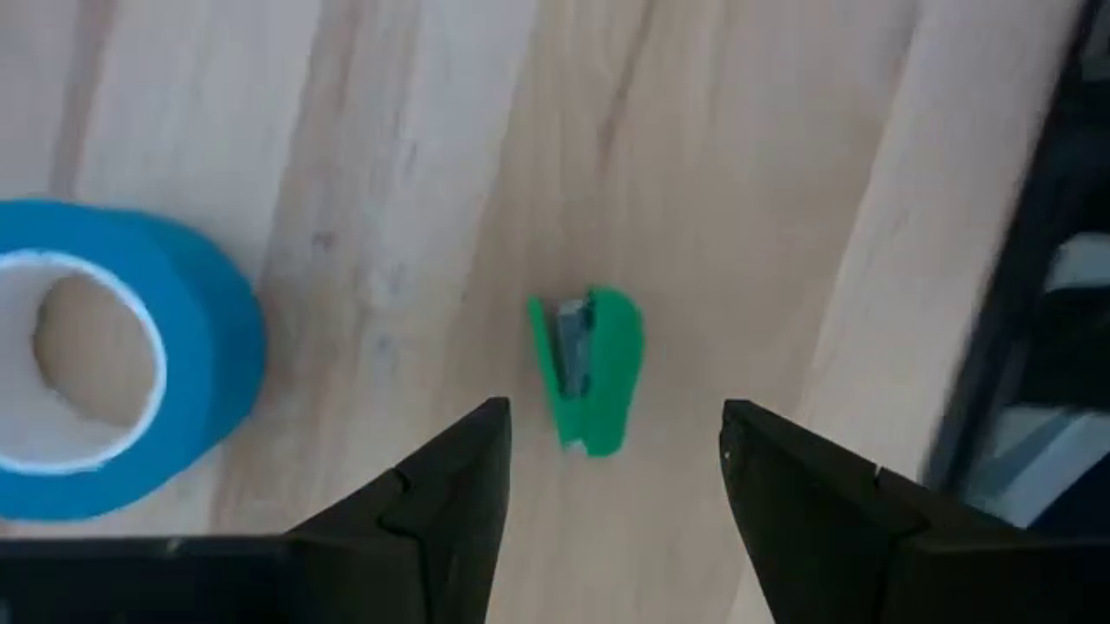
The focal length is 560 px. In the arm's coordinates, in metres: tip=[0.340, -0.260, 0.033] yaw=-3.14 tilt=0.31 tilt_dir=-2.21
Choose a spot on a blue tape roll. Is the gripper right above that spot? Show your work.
Blue tape roll: pixel (104, 354)
Spot straight below the gripper: (587, 392)
Error right in the image ≈ -0.111 m
Error up in the image ≈ 0.009 m
Image right, in the arm's axes = (cos(yaw), sin(yaw)) = (cos(-3.14), sin(-3.14)) = (-1.000, -0.002)
Image up, in the arm's axes = (-sin(yaw), cos(yaw)) = (0.002, -1.000)
Move = error right * image right + error up * image up = -0.111 * (-1.000, -0.002) + 0.009 * (0.002, -1.000) = (0.111, -0.009) m
New position = tip + move = (0.340, -0.260) + (0.111, -0.009) = (0.451, -0.269) m
Distance to move = sqrt(0.111^2 + (-0.009)^2) = 0.111 m
Lined up (within 0.02 m)? 0.111 >= 0.02, so no
